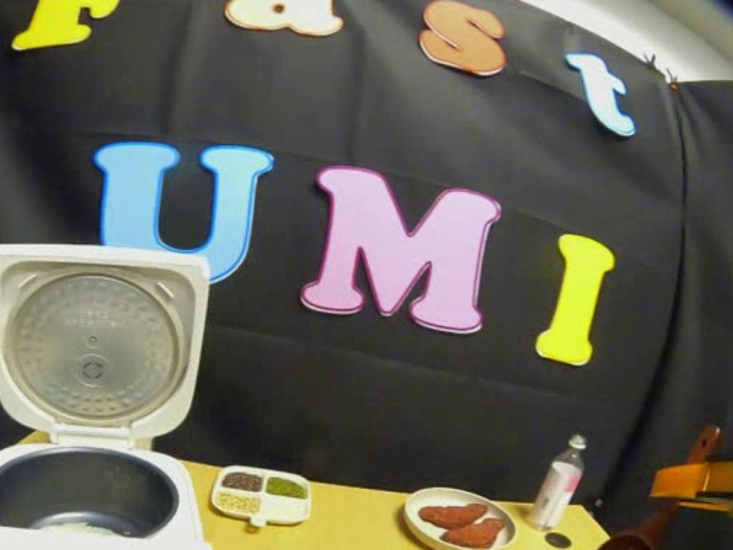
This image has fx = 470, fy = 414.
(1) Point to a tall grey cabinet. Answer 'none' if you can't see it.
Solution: none
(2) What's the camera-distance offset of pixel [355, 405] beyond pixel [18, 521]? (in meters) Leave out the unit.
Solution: 0.543
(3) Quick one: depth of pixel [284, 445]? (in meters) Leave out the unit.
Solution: 0.840
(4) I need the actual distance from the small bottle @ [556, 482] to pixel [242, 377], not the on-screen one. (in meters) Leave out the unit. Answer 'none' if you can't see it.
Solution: 0.644
